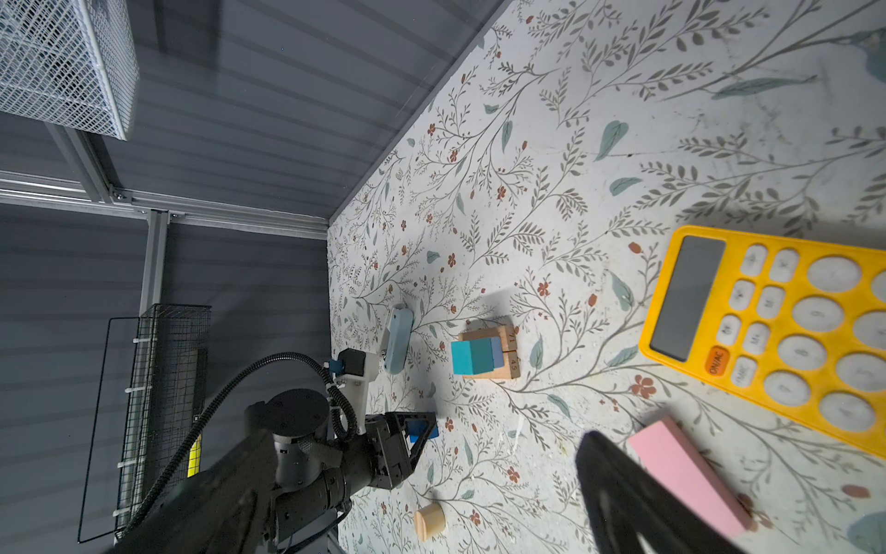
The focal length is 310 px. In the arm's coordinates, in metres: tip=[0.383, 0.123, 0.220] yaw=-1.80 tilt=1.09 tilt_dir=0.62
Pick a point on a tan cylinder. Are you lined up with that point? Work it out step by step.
Tan cylinder: at (429, 516)
Going straight down, the gripper lands at: (673, 378)
Gap right in the picture ≈ -0.275 m
Gap up in the picture ≈ -0.193 m
Picture right, in the arm's axes = (cos(yaw), sin(yaw)) = (cos(-1.80), sin(-1.80)) = (-0.227, -0.974)
Picture up, in the arm's axes = (-sin(yaw), cos(yaw)) = (0.974, -0.227)
Move = gap right * picture right + gap up * picture up = -0.275 * (-0.227, -0.974) + (-0.193) * (0.974, -0.227) = (-0.126, 0.312) m
New position = tip + move = (0.383, 0.123) + (-0.126, 0.312) = (0.257, 0.435) m
Length of the move = sqrt((-0.126)^2 + 0.312^2) = 0.336 m
Lined up (within 0.02 m)? 0.336 >= 0.02, so no
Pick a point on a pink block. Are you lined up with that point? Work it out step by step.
Pink block: at (669, 454)
Going straight down, the gripper lands at: (673, 378)
Gap right in the picture ≈ -0.003 m
Gap up in the picture ≈ -0.045 m
Picture right, in the arm's axes = (cos(yaw), sin(yaw)) = (cos(-1.80), sin(-1.80)) = (-0.227, -0.974)
Picture up, in the arm's axes = (-sin(yaw), cos(yaw)) = (0.974, -0.227)
Move = gap right * picture right + gap up * picture up = -0.003 * (-0.227, -0.974) + (-0.045) * (0.974, -0.227) = (-0.043, 0.013) m
New position = tip + move = (0.383, 0.123) + (-0.043, 0.013) = (0.340, 0.136) m
Length of the move = sqrt((-0.043)^2 + 0.013^2) = 0.045 m
Lined up (within 0.02 m)? 0.045 >= 0.02, so no
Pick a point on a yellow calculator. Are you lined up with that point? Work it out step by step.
Yellow calculator: at (767, 318)
Going straight down, the gripper lands at: (673, 378)
Gap right in the picture ≈ 0.051 m
Gap up in the picture ≈ 0.037 m
Picture right, in the arm's axes = (cos(yaw), sin(yaw)) = (cos(-1.80), sin(-1.80)) = (-0.227, -0.974)
Picture up, in the arm's axes = (-sin(yaw), cos(yaw)) = (0.974, -0.227)
Move = gap right * picture right + gap up * picture up = 0.051 * (-0.227, -0.974) + 0.037 * (0.974, -0.227) = (0.024, -0.058) m
New position = tip + move = (0.383, 0.123) + (0.024, -0.058) = (0.407, 0.065) m
Length of the move = sqrt(0.024^2 + (-0.058)^2) = 0.063 m
Lined up (within 0.02 m)? 0.063 >= 0.02, so no
